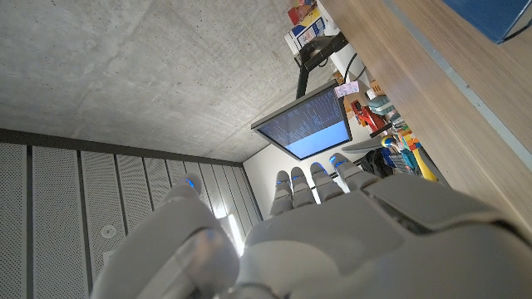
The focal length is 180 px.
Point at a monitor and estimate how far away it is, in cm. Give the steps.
Position in the image: (305, 128)
Opposite edges: (275, 145), (344, 109)
Size in pixels = √((344 − 275)² + (145 − 109)²) = 78 px
True size ≈ 36.2 cm
Depth = focal length × true size / size in pixels = 180 × 36.2 / 78 = 83.5 cm
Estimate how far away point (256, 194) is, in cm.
264.0
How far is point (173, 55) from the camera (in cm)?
102.2
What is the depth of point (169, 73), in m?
1.105
